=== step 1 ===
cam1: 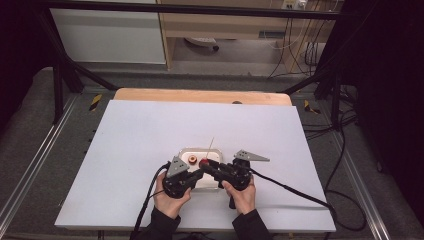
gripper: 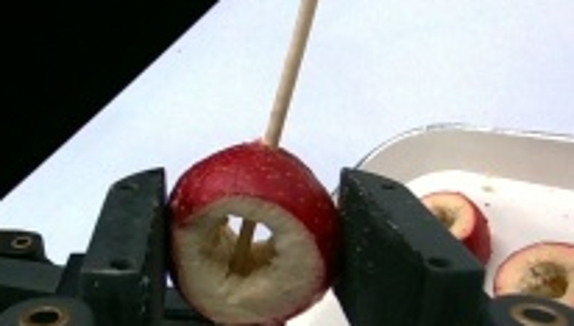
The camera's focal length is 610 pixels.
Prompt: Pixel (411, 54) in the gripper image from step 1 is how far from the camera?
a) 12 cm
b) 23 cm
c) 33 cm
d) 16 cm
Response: c

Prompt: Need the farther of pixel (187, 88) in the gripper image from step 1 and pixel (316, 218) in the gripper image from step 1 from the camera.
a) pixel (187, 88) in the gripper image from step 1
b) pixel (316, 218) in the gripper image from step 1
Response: a

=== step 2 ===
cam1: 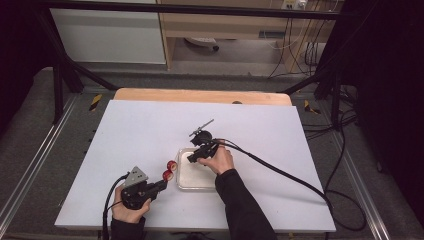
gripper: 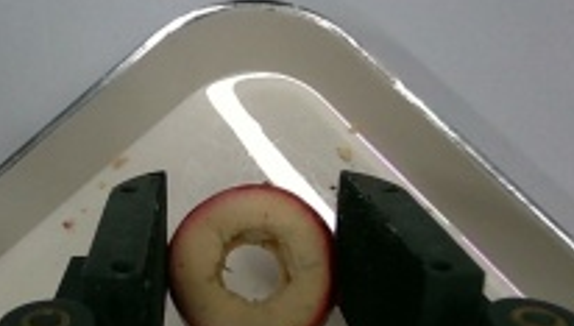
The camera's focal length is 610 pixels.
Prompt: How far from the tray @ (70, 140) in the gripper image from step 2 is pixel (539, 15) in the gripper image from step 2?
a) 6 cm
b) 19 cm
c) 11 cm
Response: c

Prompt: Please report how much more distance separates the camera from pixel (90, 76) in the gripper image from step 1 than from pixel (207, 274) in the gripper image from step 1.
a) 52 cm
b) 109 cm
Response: b

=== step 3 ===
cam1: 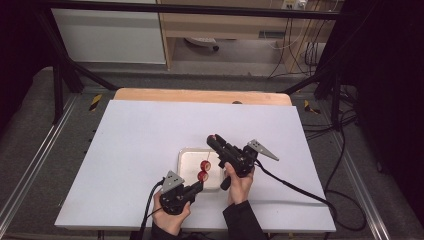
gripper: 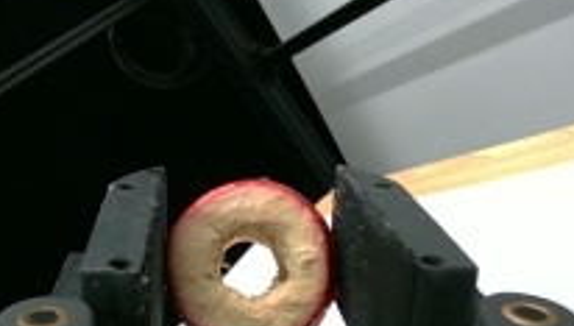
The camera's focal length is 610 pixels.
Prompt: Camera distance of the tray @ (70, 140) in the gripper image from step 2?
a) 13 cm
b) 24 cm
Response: a

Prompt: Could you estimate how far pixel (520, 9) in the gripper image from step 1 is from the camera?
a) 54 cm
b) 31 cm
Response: b

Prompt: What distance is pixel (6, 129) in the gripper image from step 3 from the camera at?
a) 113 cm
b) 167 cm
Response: a

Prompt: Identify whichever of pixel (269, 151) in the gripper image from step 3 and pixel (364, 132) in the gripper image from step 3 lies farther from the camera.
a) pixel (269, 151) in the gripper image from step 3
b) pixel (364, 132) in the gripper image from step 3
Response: b

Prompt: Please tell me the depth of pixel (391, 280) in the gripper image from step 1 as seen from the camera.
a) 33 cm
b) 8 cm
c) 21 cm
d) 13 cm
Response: b

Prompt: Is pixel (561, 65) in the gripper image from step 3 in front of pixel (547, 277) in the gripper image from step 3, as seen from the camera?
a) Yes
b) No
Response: b

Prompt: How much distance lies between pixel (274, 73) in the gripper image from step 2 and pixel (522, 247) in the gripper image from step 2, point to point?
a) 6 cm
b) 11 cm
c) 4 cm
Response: a

